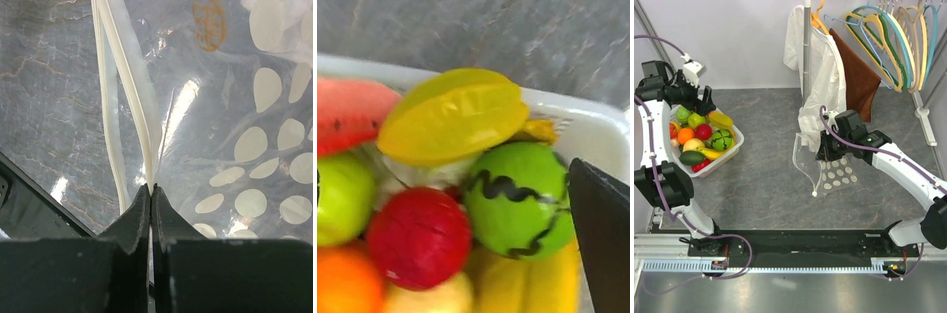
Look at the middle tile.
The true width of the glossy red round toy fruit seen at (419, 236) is 6.5 cm.
